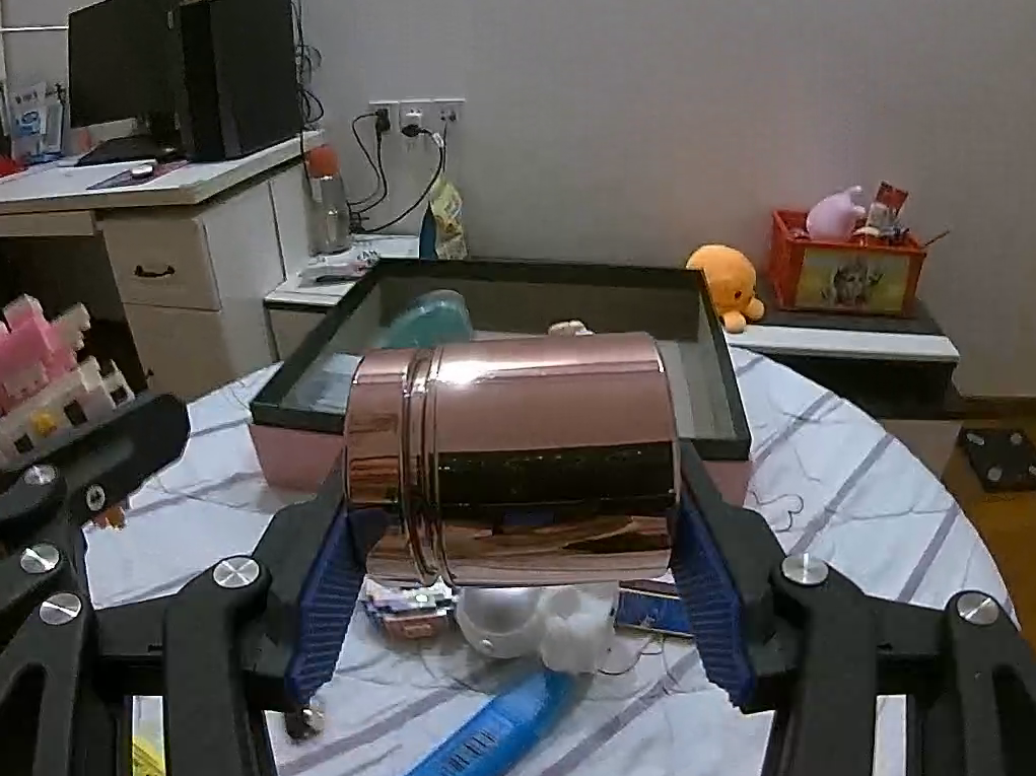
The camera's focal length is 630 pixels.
**How wide is the copper canister seen at (x=507, y=459) where the fingers would close on it? Tell me briefly.**
5.1 cm, roughly.

**what's the real distance the yellow marker seen at (x=147, y=761) to the copper canister seen at (x=507, y=459)
Answer in a sentence.**
I get 22.7 cm.

**The pink black-rimmed box seen at (x=513, y=298) vs the yellow marker seen at (x=147, y=761), which is nearer the lens? Answer in a sentence.**
The yellow marker is nearer the lens.

